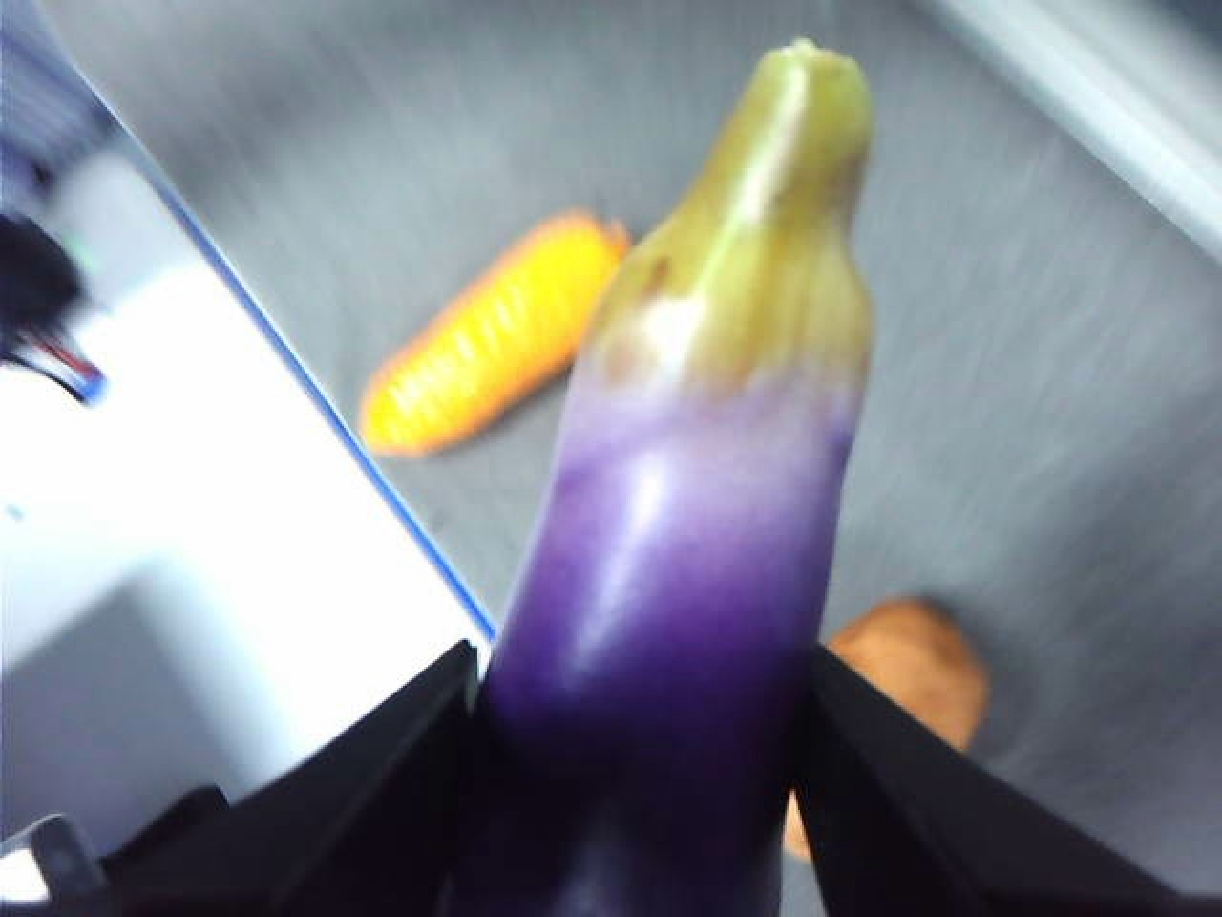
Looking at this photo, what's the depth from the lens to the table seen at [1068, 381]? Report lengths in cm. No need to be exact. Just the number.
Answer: 33
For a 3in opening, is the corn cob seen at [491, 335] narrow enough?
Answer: Yes
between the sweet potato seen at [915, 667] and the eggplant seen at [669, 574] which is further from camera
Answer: sweet potato
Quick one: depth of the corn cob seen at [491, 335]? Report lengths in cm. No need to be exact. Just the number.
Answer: 35
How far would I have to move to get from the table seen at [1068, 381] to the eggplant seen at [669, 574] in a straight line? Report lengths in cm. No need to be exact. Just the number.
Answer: 30
